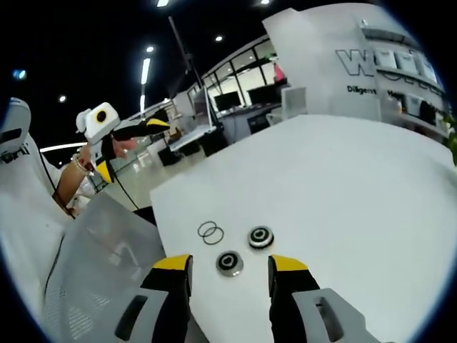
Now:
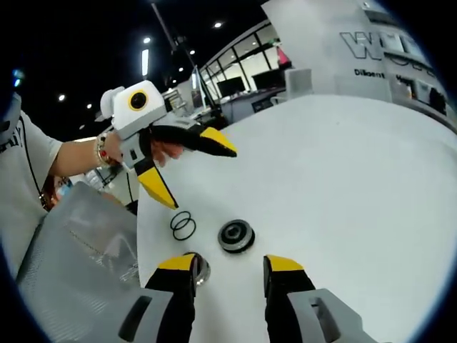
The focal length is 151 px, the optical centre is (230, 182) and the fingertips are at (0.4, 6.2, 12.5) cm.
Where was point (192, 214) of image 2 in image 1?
[217, 223]
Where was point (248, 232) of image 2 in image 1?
[269, 234]
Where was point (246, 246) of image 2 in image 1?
[269, 244]
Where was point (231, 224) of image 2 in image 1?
[257, 229]
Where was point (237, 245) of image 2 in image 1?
[263, 243]
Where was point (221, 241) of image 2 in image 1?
[251, 241]
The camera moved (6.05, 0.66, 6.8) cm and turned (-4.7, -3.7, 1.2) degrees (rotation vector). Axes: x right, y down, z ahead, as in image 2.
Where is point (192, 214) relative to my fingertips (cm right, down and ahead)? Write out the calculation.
Same point in image 1: (217, 223)
Lens distortion: small
Without the rotation = (217, 223) rotated by (4.7, 3.7, -1.2) degrees = (228, 210)
Parallax in x = 228 - 192 = 36 px
Pixels from centre = 228 - 230 = -2 px
Depth = (focal length × move right - pixels from centre × move ahead) / parallax = (151 × 6.05 - (-2) × 6.8) / 36 = (913.55 - (-13.6)) / 36 = 927.15 / 36 = 25.8 cm
Right of the camera ≈ -6.7 cm
Down from the camera ≈ 5.7 cm
Offset = (right, down, depth) - fingertips = (-6.7, 5.7, 25.8) - (0.4, 6.2, 12.5) = (-7.1, -0.5, 13.3) cm
Between the fingers? no
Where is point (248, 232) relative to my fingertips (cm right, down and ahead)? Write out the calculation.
Same point in image 1: (269, 234)
Lens distortion: too large to triangulate
Depth by eye ≈ 16.0 cm
Right of the camera ≈ 2.0 cm
Down from the camera ≈ 5.5 cm
Offset = (right, down, depth) - fingertips = (2.0, 5.5, 16.0) - (0.4, 6.2, 12.5) = (1.6, -0.7, 3.5) cm
Between the fingers? no
